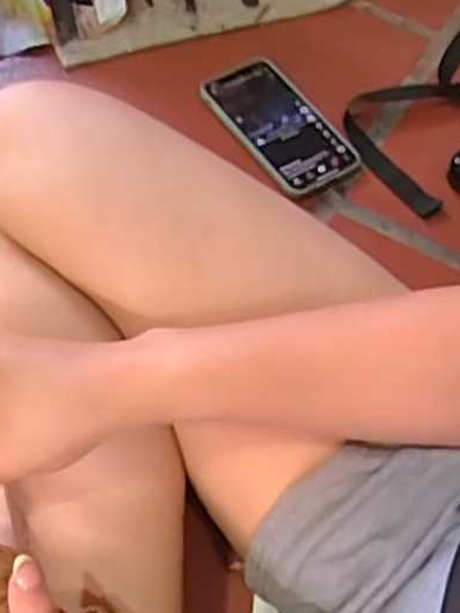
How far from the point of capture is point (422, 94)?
29.60 inches

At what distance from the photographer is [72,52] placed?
772 millimetres

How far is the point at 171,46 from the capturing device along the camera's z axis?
0.784 meters

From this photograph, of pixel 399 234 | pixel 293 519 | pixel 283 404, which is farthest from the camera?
pixel 399 234

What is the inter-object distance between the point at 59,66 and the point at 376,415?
553 mm

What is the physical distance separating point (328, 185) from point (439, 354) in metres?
0.356

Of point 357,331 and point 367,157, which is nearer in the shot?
point 357,331

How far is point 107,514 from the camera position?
1.345 feet

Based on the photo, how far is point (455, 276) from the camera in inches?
25.75

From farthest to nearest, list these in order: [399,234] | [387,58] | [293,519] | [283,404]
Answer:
[387,58] > [399,234] > [293,519] > [283,404]

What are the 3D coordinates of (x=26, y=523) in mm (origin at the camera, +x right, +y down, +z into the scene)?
(-111, 119, 425)

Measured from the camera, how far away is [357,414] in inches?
14.68

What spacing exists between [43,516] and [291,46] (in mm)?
570

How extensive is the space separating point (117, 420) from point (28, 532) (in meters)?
0.107

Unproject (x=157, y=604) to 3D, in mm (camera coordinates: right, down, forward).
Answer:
(-39, 162, 418)

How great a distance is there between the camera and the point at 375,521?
392mm

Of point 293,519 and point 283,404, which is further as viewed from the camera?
point 293,519

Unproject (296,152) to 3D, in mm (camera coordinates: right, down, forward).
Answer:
(61, -139, 704)

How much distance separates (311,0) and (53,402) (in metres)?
0.618

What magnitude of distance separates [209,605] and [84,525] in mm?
130

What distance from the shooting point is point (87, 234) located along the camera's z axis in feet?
1.368

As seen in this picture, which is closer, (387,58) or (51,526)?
(51,526)

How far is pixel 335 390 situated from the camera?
0.364 metres
